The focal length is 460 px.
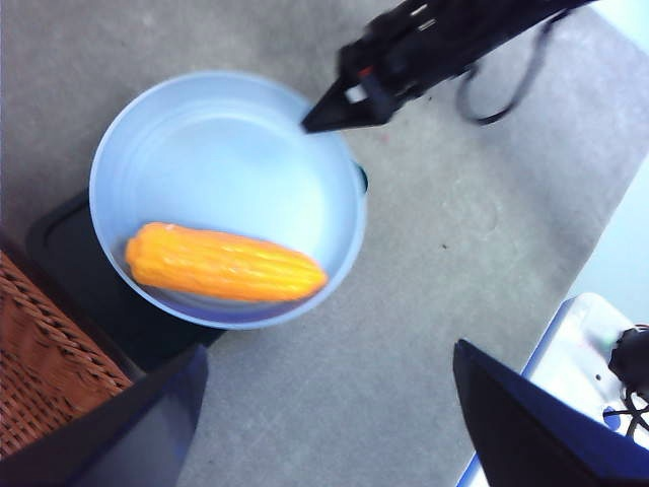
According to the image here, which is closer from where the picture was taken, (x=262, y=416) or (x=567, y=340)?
(x=262, y=416)

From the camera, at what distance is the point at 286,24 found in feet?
1.765

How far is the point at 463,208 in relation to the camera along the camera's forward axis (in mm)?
499

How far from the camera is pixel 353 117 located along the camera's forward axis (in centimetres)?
34.8

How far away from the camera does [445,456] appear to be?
1.270 ft

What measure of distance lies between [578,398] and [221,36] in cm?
51.8

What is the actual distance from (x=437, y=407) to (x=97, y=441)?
367mm

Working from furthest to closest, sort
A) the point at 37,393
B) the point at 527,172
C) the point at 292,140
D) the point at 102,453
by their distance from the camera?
the point at 527,172, the point at 292,140, the point at 37,393, the point at 102,453

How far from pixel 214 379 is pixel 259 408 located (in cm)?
4.1

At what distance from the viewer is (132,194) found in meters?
0.356

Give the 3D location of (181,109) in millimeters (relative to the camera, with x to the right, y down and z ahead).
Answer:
(-123, -110, 377)

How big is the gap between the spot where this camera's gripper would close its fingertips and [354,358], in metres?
0.284

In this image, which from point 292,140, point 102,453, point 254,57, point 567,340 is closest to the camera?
point 102,453

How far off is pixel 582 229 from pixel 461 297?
0.626 ft

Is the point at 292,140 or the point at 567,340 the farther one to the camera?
the point at 567,340

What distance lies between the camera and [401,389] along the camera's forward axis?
399mm

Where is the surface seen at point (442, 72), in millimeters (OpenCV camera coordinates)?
(75, -117, 314)

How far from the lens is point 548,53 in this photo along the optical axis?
645 mm

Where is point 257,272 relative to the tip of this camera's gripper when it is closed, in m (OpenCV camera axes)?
(-0.056, -0.009, 0.214)

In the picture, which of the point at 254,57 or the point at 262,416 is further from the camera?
the point at 254,57

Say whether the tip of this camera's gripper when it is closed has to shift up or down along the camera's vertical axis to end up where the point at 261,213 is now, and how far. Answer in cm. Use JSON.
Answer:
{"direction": "up", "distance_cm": 5.5}

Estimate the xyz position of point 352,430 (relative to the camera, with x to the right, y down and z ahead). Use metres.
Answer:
(0.016, 0.151, 0.374)

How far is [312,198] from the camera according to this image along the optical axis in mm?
401

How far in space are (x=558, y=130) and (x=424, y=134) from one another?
0.193 m

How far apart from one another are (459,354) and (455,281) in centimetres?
35.5

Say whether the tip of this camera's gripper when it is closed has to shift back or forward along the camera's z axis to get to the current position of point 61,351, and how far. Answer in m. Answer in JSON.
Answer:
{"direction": "forward", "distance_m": 0.171}

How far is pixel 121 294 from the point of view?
1.182 feet
